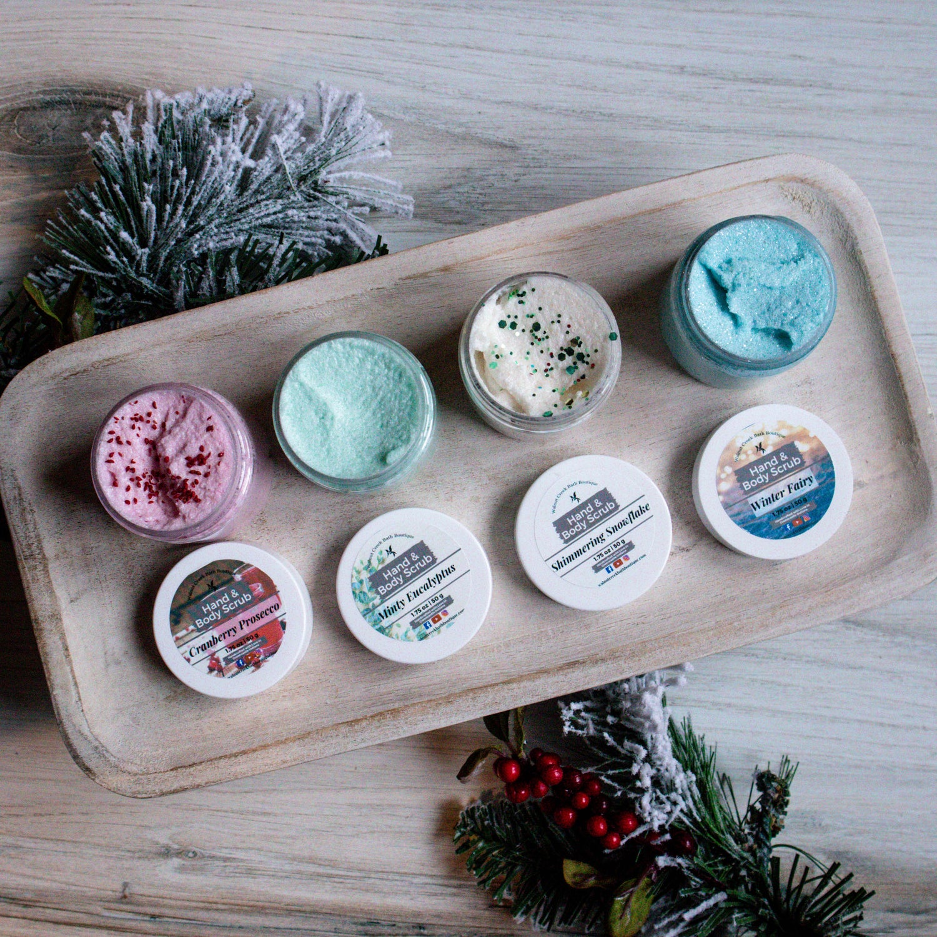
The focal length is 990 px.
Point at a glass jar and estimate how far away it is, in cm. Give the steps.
Position in the image: (179, 465)
Edge pixels: (95, 436), (267, 493)
Size in pixels = √((267 − 95)² + (493 − 436)²) = 181 px
Real size ≈ 6.6 cm
Distance from the camera = focal length × real size ÷ size in pixels = 990 × 6.6 ÷ 181 = 36.1 cm
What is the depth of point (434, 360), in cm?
38.4
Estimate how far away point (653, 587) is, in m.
0.382
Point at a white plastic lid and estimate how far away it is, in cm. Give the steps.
Position in the image: (232, 619)
Edge pixels: (157, 640), (308, 599)
Size in pixels = √((308 − 157)² + (640 − 599)²) = 156 px
Real size ≈ 6.0 cm
Distance from the camera = focal length × real size ÷ size in pixels = 990 × 6.0 ÷ 156 = 38.1 cm
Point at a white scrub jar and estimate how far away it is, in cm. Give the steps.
Position in the image: (540, 353)
Edge pixels: (483, 419), (594, 290)
Size in pixels = √((594 − 483)² + (419 − 290)²) = 170 px
Real size ≈ 6.2 cm
Distance from the camera = focal length × real size ÷ size in pixels = 990 × 6.2 ÷ 170 = 36.1 cm
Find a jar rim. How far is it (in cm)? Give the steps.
Position in the image: (404, 458)
Edge pixels: (305, 477), (421, 363)
Size in pixels = √((421 − 305)² + (477 − 363)²) = 163 px
Real size ≈ 5.9 cm
Distance from the camera = focal length × real size ÷ size in pixels = 990 × 5.9 ÷ 163 = 35.8 cm
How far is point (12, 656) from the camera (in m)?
0.450
